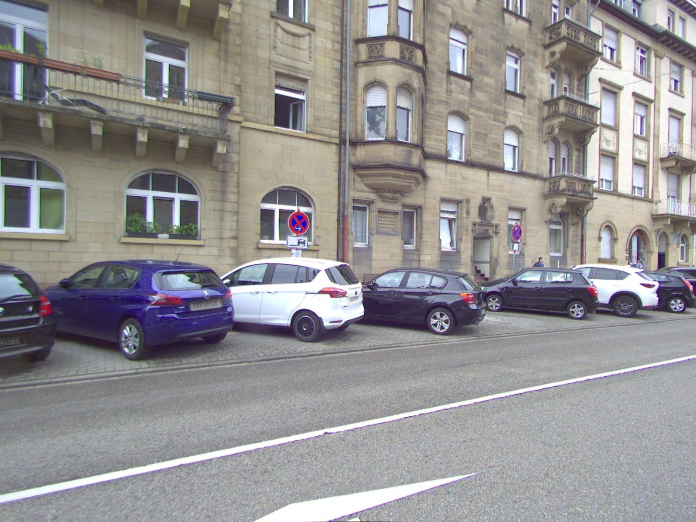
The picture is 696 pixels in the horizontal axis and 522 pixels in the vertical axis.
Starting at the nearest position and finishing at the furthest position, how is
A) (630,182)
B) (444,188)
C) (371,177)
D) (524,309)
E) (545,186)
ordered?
(524,309)
(371,177)
(444,188)
(545,186)
(630,182)

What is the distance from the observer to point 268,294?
869cm

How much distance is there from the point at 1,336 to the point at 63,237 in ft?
21.2

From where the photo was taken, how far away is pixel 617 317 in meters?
13.2

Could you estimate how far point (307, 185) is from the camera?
14878 millimetres

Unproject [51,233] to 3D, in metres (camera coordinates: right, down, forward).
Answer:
(-7.41, -0.67, 10.95)

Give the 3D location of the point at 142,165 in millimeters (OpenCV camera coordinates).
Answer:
(-5674, -2530, 12023)

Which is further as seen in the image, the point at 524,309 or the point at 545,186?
the point at 545,186

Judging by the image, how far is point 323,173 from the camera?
15224 millimetres

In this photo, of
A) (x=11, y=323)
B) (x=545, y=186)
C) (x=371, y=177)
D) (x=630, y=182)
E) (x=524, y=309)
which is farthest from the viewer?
(x=630, y=182)

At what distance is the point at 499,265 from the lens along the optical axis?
1981cm

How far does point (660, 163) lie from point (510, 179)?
1448 centimetres

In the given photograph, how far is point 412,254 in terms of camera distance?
679 inches

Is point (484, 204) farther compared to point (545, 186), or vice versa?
point (545, 186)

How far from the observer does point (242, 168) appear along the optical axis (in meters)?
13.8

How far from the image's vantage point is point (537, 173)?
20.9 meters

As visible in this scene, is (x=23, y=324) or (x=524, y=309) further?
(x=524, y=309)

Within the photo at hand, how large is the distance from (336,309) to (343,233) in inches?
296

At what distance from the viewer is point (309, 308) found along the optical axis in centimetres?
832

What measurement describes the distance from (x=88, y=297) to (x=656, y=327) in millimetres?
13210

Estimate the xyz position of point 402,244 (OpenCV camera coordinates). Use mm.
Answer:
(2212, -639, 17298)

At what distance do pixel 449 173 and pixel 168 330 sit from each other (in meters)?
14.3

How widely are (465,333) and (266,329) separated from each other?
172 inches
